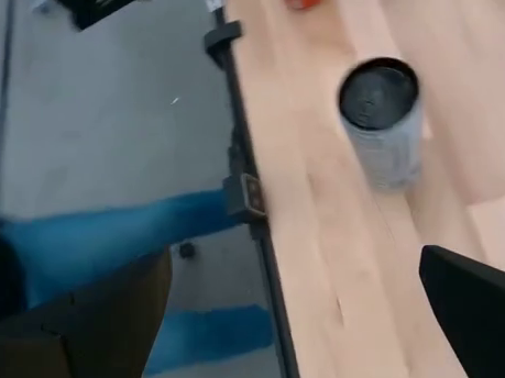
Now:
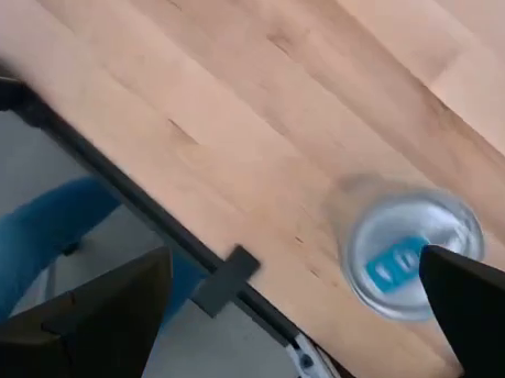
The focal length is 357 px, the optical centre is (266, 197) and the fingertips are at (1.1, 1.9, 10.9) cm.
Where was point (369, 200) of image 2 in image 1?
out of view
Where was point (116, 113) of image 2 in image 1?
[305, 270]
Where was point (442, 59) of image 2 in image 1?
out of view
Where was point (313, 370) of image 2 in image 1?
out of view
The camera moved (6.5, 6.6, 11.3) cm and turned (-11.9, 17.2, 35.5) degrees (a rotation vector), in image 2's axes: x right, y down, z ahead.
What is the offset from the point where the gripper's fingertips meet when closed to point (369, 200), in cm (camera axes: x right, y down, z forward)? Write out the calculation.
Same point in image 1: out of view, so can't triangulate
Depth by eye ≈ 26.4 cm
Right of the camera = (x − centre x) × depth ÷ focal length = (369 − 266) × 26.4 ÷ 357 = 7.6 cm
Down from the camera = (y − centre y) × depth ÷ focal length = (200 − 197) × 26.4 ÷ 357 = 0.2 cm
Offset = (right, down, depth) − fingertips = (7.6, 0.2, 26.4) − (1.1, 1.9, 10.9) = (6.5, -1.7, 15.5) cm
Between the fingers? no
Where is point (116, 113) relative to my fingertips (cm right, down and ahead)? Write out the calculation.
Same point in image 1: (305, 270)
Lens distortion: small
Without the rotation = (305, 270) rotated by (11.9, -17.2, -35.5) degrees = (216, 196)
Parallax in x = 216 − 116 = 100 px
Pixels from centre = 216 − 266 = -50 px
Depth = (focal length × move right − pixels from centre × move ahead) ÷ parallax = (357 × 6.5 − (-50) × 11.3) ÷ 100 = (2320.5 − (-565)) ÷ 100 = 2885.5 ÷ 100 = 28.9 cm
Right of the camera = (x − centre x) × depth ÷ focal length = (116 − 266) × 28.9 ÷ 357 = -12.1 cm
Down from the camera = (y − centre y) × depth ÷ focal length = (113 − 197) × 28.9 ÷ 357 = -6.8 cm
Offset = (right, down, depth) − fingertips = (-12.1, -6.8, 28.9) − (1.1, 1.9, 10.9) = (-13.2, -8.7, 18.0) cm
Between the fingers? no
